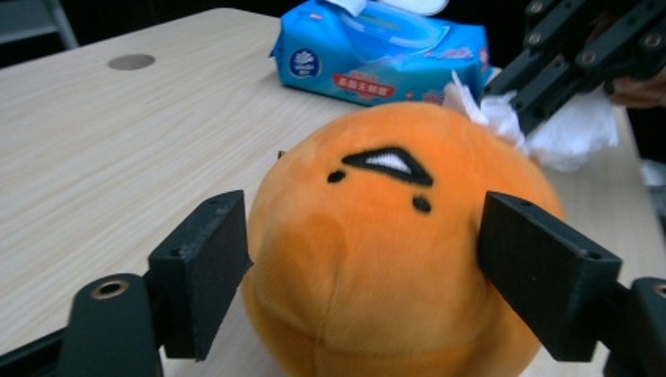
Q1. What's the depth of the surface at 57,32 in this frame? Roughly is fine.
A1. 1651 mm

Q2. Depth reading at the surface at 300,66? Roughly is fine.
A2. 332 mm

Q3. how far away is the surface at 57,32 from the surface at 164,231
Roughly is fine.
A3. 2063 mm

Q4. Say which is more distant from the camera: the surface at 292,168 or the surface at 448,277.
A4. the surface at 292,168

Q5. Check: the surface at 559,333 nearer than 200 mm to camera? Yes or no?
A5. yes

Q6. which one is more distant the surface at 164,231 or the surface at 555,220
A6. the surface at 164,231

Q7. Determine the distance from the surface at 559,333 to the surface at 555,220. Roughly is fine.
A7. 24 mm

